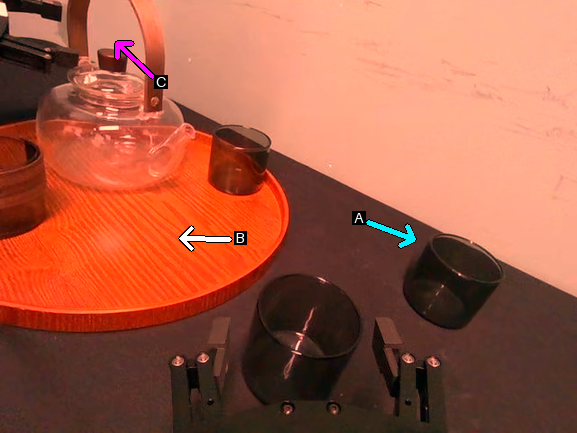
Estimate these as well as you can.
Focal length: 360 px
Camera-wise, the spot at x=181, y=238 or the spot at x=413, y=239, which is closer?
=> The spot at x=181, y=238
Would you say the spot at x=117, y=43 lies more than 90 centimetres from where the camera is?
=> Nope
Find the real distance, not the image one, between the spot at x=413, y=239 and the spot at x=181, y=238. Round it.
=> Approx. 28 centimetres
